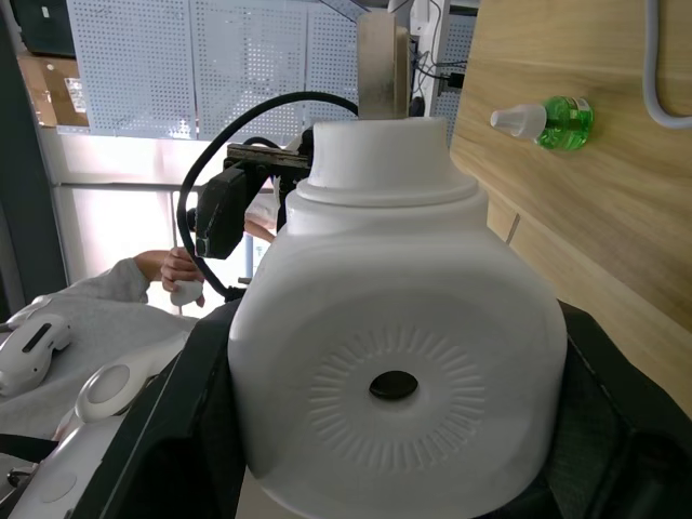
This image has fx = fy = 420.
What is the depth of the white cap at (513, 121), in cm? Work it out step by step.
True size ~ 4.4 cm
Endpoints: (491, 121), (545, 121)
Size in the image = 545 - 491 = 54 px
Distance from the camera = focal length * true size / size in the image = 420 * 4.4 / 54 = 34.2 cm
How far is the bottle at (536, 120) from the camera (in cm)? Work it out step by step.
True size ~ 7.7 cm
Endpoints: (491, 118), (591, 124)
Size in the image = sqrt((591 - 491)**2 + (124 - 118)**2) = 100 px
Distance from the camera = focal length * true size / size in the image = 420 * 7.7 / 100 = 32.3 cm
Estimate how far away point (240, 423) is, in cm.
7.4
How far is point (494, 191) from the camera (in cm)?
48.4
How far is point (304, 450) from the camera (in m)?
0.074
